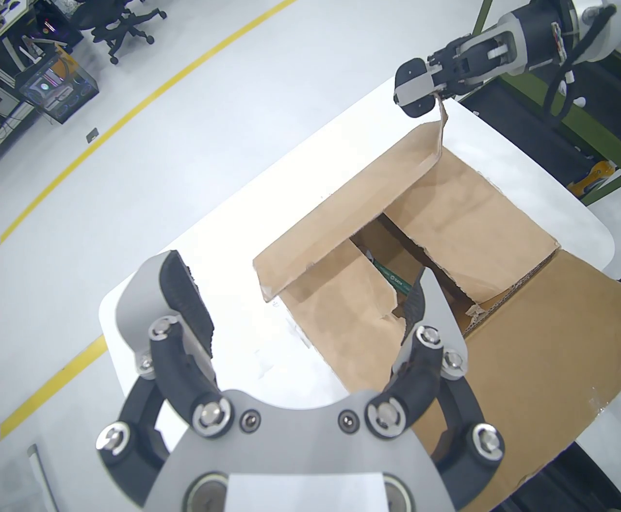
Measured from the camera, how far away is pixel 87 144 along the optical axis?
1700 mm

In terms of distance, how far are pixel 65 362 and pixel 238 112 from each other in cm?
183.3

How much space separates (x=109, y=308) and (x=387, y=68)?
1.789m

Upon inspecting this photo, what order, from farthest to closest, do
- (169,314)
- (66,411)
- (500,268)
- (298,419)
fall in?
(66,411) > (500,268) > (169,314) > (298,419)

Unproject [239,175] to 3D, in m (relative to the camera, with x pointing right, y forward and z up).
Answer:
(-0.366, 1.335, 0.481)

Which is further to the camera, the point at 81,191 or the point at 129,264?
the point at 81,191

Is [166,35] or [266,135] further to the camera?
[166,35]

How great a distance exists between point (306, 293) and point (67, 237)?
2.006 metres

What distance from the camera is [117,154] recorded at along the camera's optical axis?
1588mm

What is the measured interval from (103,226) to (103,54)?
2.035 m

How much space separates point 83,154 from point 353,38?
2.154 m

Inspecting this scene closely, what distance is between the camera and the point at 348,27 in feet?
4.873

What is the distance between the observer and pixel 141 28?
2.026 meters

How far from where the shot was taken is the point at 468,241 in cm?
28.9

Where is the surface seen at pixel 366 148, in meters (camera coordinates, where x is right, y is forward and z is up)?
(0.144, 0.514, 0.248)

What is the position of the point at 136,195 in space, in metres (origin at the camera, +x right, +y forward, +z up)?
(-1.071, 1.451, 0.409)

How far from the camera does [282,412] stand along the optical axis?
6.4 cm

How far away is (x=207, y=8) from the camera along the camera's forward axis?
6.179 feet

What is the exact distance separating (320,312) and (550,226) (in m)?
0.476

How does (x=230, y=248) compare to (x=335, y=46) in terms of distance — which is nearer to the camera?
(x=230, y=248)

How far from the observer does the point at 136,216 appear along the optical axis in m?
1.405

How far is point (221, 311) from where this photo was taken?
1.622 ft

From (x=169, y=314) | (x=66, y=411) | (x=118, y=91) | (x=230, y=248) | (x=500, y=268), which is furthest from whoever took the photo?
(x=118, y=91)
